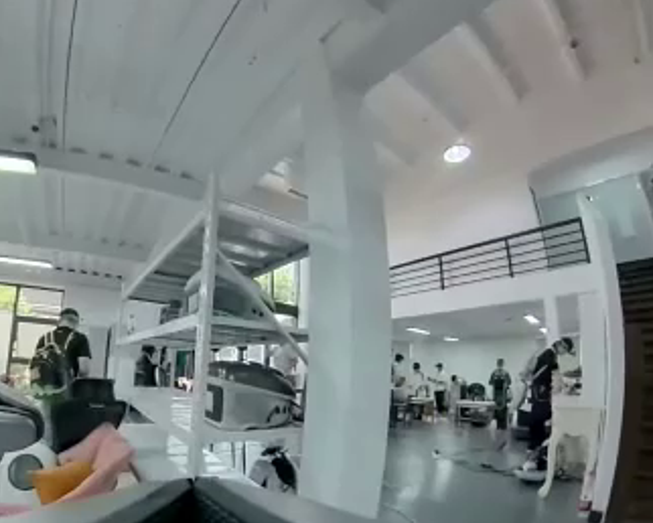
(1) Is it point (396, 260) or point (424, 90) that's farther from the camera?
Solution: point (396, 260)
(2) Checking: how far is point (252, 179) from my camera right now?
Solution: roughly 2.32 meters
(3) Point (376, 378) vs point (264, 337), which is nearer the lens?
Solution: point (376, 378)
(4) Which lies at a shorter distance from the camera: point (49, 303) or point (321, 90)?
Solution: point (321, 90)
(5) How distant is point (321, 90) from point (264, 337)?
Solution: roughly 1.28 meters
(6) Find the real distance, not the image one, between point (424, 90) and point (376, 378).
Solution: roughly 4.74 meters
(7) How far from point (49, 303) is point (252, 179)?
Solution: roughly 4.48 meters
